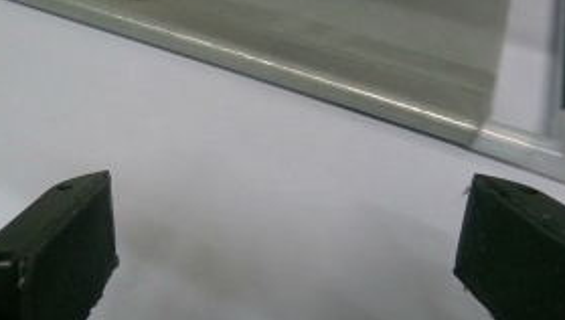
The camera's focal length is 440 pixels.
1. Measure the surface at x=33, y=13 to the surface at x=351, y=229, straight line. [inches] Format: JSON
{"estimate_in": 6.7}
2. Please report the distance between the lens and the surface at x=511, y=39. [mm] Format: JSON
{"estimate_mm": 204}
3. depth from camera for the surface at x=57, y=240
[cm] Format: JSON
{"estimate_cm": 6.8}
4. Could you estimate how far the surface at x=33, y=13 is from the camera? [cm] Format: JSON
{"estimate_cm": 19.3}
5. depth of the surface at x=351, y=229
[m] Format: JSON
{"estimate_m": 0.134}
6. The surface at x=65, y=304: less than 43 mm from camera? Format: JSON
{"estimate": false}
